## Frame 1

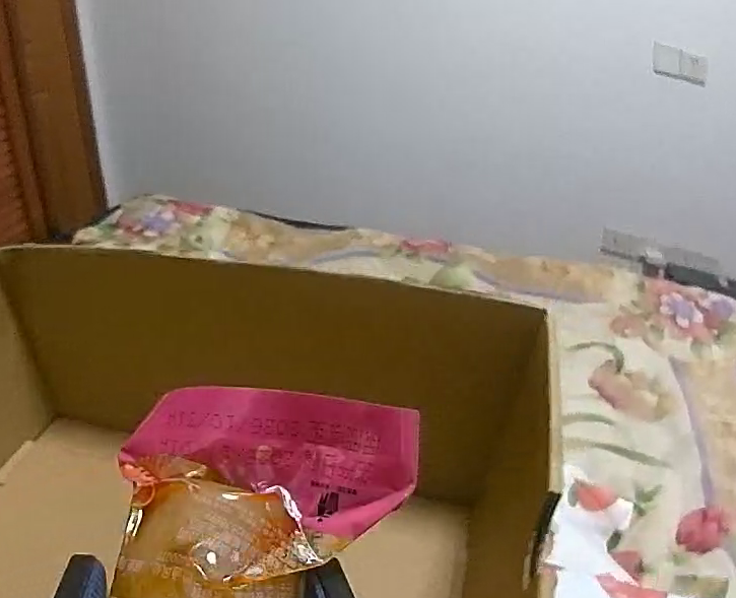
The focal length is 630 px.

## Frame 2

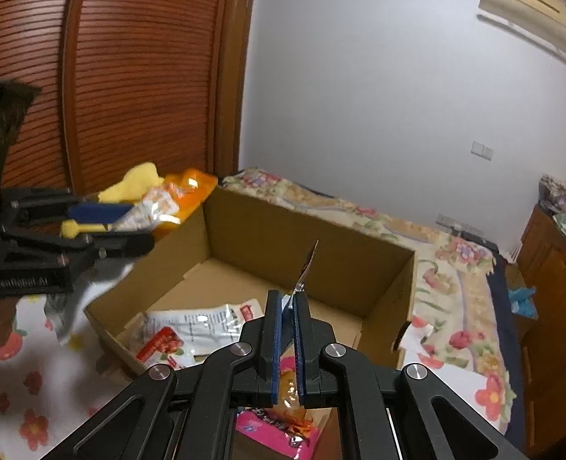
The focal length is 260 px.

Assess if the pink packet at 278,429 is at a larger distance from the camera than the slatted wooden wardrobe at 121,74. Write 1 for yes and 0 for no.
0
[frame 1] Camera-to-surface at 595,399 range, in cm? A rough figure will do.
Approximately 90 cm.
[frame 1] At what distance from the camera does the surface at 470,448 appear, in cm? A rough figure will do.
The camera is 30 cm from the surface at 470,448.
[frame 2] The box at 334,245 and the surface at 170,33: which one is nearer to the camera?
The closer one is the box at 334,245.
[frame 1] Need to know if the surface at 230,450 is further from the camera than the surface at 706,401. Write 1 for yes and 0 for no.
0
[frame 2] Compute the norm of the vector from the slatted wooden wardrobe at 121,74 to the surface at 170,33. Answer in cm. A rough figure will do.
roughly 27 cm
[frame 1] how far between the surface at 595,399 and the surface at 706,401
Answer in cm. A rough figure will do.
It comes to 22 cm.
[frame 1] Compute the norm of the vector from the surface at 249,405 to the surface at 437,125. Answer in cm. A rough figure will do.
roughly 188 cm
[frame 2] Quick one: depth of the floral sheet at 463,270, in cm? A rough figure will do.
About 91 cm from the camera.
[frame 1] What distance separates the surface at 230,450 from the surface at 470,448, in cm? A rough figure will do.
Looks like 21 cm.
